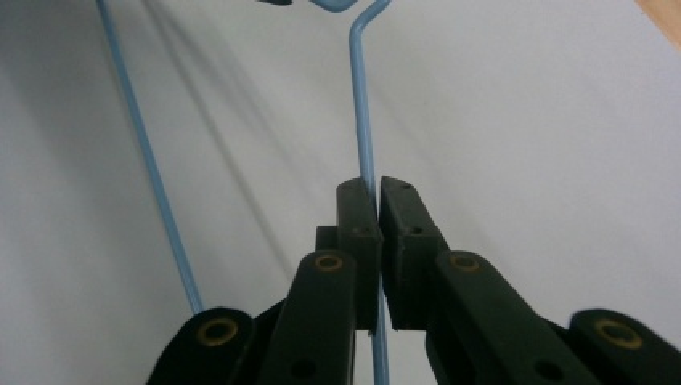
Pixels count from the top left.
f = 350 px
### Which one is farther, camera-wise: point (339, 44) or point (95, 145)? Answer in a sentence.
Checking point (339, 44) against point (95, 145), the farther from the camera turns out to be point (339, 44).

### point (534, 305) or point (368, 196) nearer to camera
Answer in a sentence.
Of point (534, 305) and point (368, 196), the lower depth value goes to point (368, 196).

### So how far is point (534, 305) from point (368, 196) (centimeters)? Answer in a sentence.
In the real scene, point (534, 305) and point (368, 196) are separated by 16.0 cm, point to point.

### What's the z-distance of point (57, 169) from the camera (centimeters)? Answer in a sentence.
The estimated depth of point (57, 169) from the camera is 19.0 cm.

